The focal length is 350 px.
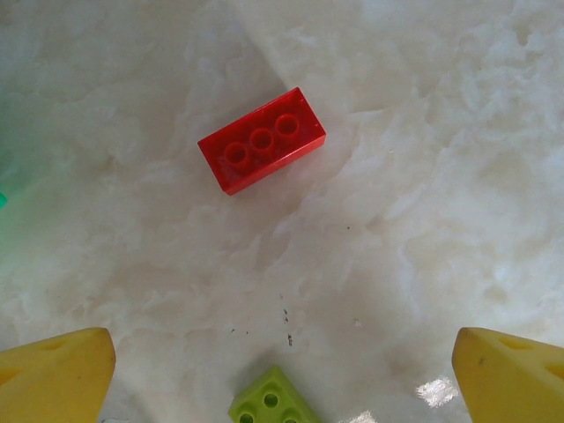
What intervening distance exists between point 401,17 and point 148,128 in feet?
0.568

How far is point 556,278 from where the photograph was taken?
198 millimetres

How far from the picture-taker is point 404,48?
21.4 cm

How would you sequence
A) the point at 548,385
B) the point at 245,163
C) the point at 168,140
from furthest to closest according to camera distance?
the point at 168,140 > the point at 245,163 > the point at 548,385

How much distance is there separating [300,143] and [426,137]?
0.261ft

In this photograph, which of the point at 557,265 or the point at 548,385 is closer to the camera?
the point at 548,385

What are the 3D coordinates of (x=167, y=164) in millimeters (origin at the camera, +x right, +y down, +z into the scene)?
(-70, -31, 213)

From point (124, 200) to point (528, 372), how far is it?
20.8cm

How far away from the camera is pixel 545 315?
196 mm

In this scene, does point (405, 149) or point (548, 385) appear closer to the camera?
point (548, 385)

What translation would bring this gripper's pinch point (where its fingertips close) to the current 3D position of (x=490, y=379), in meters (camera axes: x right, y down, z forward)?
(0.047, 0.003, -0.014)

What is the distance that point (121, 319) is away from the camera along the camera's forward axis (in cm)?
20.5

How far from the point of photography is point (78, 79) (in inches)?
8.66

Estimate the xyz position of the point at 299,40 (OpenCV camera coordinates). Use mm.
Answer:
(11, -110, 217)

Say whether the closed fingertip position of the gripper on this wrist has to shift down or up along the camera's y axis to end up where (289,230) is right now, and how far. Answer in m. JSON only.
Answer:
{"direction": "up", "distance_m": 0.026}

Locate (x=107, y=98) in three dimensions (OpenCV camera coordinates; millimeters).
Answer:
(-111, -74, 218)

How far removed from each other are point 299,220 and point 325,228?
0.053 feet

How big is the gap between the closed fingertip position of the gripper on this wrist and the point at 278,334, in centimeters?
11.3

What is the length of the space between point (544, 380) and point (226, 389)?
0.172 metres

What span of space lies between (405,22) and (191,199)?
6.81 inches

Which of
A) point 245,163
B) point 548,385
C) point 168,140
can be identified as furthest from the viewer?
point 168,140

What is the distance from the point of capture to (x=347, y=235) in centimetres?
20.5

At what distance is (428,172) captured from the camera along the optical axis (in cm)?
20.6

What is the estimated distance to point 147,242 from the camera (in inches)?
8.22

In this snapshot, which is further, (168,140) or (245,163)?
(168,140)

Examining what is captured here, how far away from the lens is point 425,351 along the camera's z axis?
197mm

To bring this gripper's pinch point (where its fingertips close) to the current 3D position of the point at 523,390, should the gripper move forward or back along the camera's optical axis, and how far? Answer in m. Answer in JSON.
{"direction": "back", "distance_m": 0.025}
